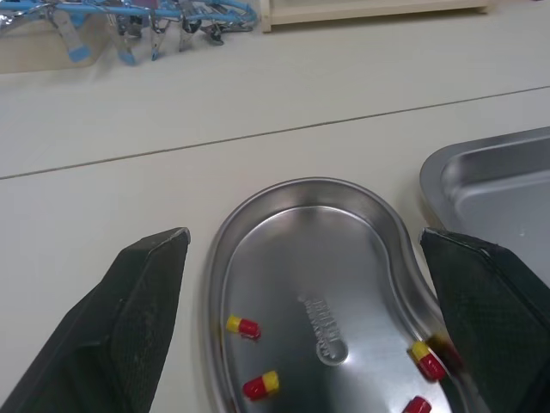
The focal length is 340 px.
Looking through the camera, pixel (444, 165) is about 8.4 in away.
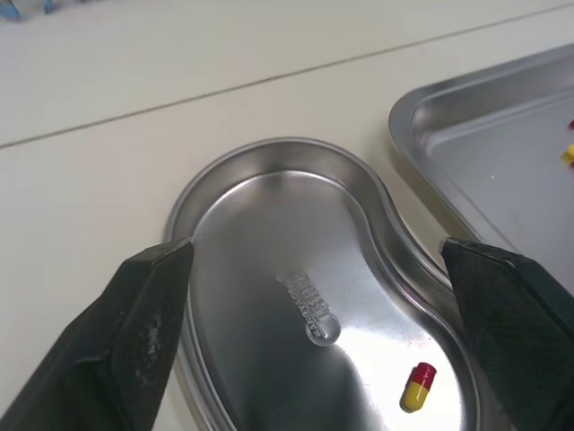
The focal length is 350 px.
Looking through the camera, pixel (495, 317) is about 3.0 in away.
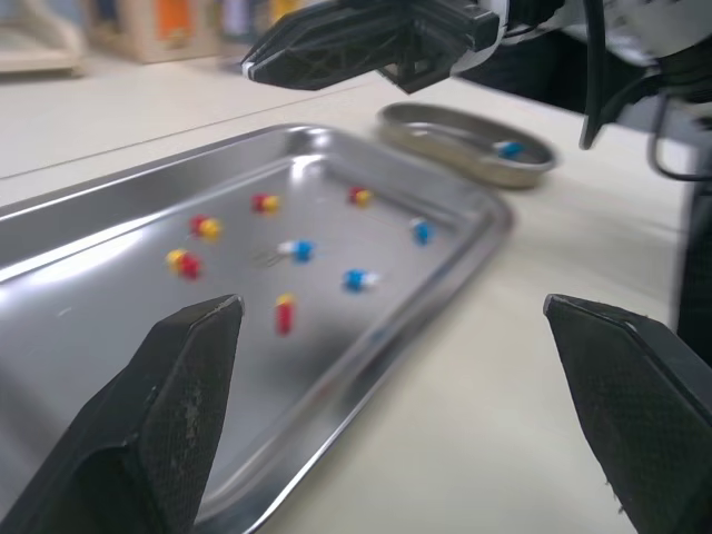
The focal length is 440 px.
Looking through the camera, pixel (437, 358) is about 8.0 in away.
